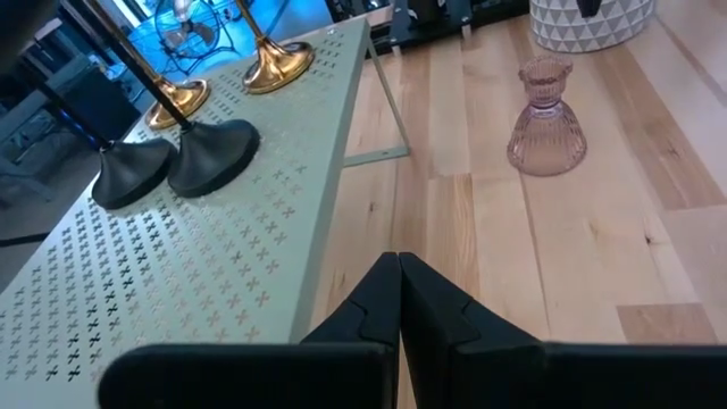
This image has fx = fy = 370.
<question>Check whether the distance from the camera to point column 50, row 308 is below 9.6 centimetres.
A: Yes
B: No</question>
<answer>B</answer>
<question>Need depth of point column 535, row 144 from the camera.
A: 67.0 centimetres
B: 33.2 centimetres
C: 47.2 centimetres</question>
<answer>B</answer>
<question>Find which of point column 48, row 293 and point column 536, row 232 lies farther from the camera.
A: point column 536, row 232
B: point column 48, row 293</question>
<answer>A</answer>
